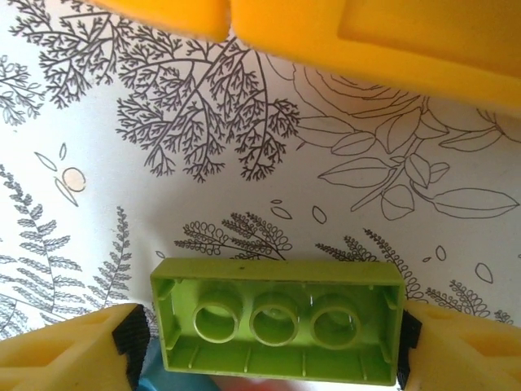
With x counting up from the image's left edge, would assigning the lime green lego seen at (276, 317)'s x to the blue lego seen at (163, 378) by mistake give an x that is too small or too large?
too large

Facing the lens head-on, would the blue lego seen at (163, 378) be off to your left or right?
right

